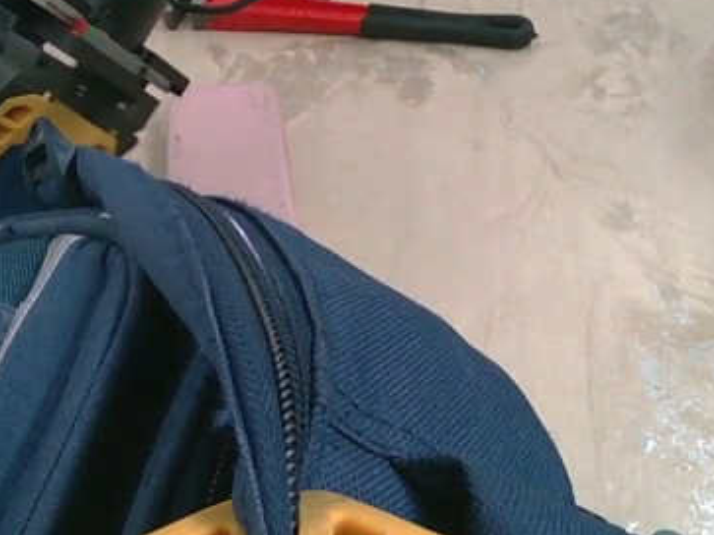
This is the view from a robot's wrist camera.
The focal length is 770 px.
**what depth is the surface at [587, 103] at
[millimetres]**
approx. 507 millimeters

**How far into the scene is the surface at [522, 128], counting from the camera, in millimetres?**
approx. 490 millimeters

**In this picture, how far from the camera is the surface at [632, 309], in millimetres?**
approx. 389 millimeters

**The surface at [341, 140] — depth, in millimetres?**
approx. 484 millimeters

